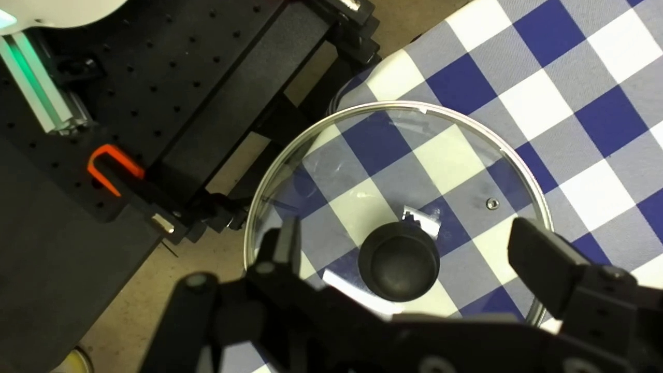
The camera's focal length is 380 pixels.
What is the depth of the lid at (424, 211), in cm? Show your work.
Physical size ≈ 24.0 cm
Edge pixels: (256, 195), (550, 223)
Apparent size = √((550 - 256)² + (223 - 195)²) = 295 px
Depth = focal length · physical size / apparent size = 380 · 24.0 / 295 = 30.9 cm
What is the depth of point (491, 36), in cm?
31.1
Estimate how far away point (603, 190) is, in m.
0.310
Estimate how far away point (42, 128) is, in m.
0.325
